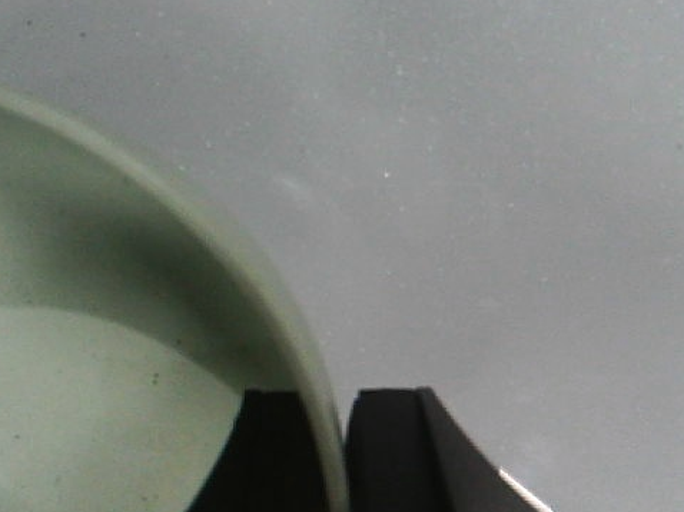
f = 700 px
depth at pixel (72, 488) ... 14.8 centimeters.
camera-to-pixel (450, 189) distance ... 16.0 centimeters.
depth to pixel (683, 405) ... 15.7 centimeters.
real distance pixel (450, 189) to pixel (108, 245) ... 7.5 centimeters.
camera range to pixel (537, 441) ... 16.1 centimeters.
pixel (72, 488) to pixel (683, 405) straight line ... 13.3 centimeters.
depth at pixel (108, 245) ... 14.2 centimeters.
